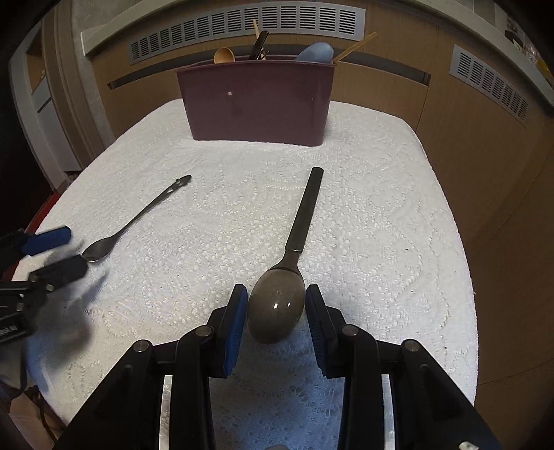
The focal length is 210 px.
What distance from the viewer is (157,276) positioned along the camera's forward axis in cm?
13.7

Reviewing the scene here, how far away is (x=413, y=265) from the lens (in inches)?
5.48

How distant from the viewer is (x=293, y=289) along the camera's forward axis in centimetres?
11.6

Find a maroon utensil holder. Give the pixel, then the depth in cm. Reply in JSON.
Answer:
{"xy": [256, 103], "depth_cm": 20.7}

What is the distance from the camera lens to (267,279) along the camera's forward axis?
12.3 cm

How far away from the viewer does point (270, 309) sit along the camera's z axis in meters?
0.107

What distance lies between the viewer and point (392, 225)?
16.4cm

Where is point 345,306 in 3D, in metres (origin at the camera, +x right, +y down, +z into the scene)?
(0.044, 0.045, 0.124)

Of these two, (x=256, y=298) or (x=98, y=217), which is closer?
(x=256, y=298)

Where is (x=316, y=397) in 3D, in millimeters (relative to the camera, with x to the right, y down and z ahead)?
(22, 88, 90)

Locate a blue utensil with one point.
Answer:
(315,53)

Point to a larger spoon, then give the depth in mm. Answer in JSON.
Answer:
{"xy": [277, 308], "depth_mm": 108}

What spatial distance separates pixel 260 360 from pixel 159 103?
64.7cm

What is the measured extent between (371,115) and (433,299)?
0.353 m

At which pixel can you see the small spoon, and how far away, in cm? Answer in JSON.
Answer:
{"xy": [138, 215], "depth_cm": 17.4}

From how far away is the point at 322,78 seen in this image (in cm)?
17.1

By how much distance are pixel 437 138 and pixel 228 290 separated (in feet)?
1.744

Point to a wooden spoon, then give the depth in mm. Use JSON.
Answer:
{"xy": [224, 55], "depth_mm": 208}

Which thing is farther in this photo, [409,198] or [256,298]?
[409,198]

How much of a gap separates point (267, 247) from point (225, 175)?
0.322 ft

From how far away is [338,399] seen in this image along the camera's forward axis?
0.088m

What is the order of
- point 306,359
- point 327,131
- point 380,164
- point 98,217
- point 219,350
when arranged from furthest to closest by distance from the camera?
point 327,131 → point 380,164 → point 98,217 → point 306,359 → point 219,350
